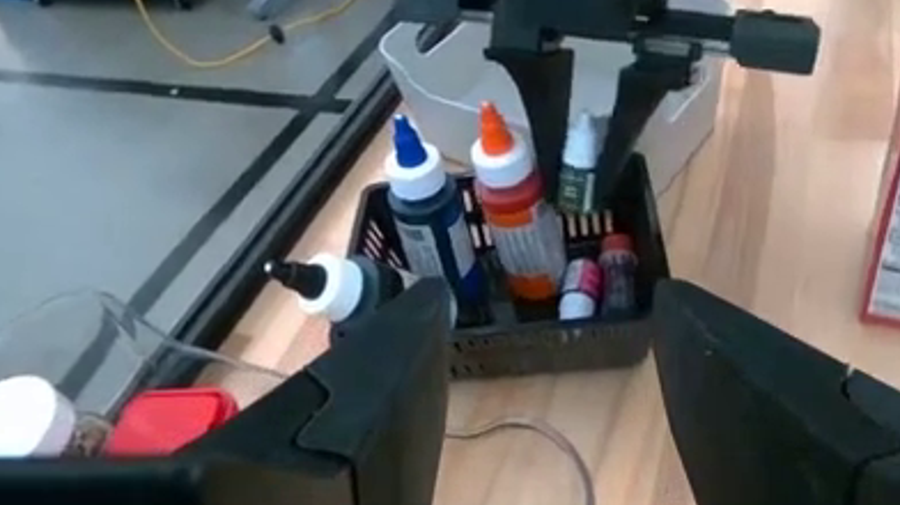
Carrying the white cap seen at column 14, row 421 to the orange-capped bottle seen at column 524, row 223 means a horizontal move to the right in the frame.
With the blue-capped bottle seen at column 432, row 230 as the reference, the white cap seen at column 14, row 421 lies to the left in the picture.
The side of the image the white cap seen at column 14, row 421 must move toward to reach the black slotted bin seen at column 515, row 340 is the right.
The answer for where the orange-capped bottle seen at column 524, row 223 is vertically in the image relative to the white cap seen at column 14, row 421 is up.
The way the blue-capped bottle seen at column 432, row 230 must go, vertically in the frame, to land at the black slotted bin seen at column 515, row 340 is down.
